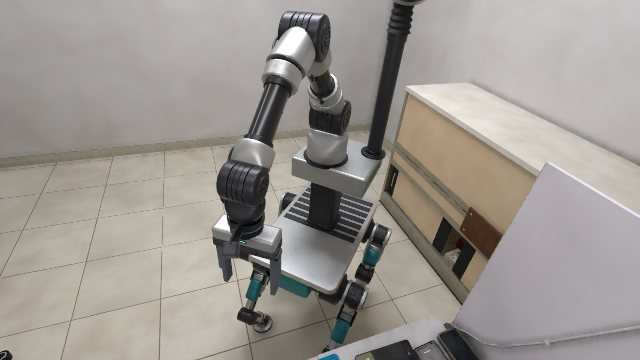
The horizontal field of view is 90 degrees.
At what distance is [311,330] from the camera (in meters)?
1.629

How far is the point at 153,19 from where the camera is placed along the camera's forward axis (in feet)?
7.536

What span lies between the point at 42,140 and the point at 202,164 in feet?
3.920

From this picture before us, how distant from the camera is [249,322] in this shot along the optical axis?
1.409 meters

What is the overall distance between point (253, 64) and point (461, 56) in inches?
64.37

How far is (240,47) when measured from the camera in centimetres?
260.9

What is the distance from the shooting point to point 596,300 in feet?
1.721

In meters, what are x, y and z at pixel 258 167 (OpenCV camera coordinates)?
(-0.104, -0.021, 0.540)

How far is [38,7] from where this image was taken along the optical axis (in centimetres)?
204.8

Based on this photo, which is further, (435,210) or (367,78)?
(367,78)

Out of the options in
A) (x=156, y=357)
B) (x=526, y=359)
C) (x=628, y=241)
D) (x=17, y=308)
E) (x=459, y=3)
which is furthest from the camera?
(x=459, y=3)

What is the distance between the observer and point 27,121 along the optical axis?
7.820 feet

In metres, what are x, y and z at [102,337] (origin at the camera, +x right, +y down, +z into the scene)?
(-1.034, 0.749, 1.517)

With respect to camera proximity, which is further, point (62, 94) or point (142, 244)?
point (62, 94)

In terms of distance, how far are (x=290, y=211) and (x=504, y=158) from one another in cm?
99.0

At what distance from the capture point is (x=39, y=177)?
2433mm

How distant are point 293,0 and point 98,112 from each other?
1.780m

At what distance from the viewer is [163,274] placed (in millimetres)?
1826

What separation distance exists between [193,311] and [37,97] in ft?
6.589

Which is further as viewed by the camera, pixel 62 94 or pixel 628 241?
pixel 62 94

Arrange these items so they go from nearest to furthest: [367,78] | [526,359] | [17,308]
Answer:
[526,359], [17,308], [367,78]

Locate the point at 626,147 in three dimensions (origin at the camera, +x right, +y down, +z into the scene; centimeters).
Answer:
(136.5, -14.5, 142.1)

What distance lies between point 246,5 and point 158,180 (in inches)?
59.96
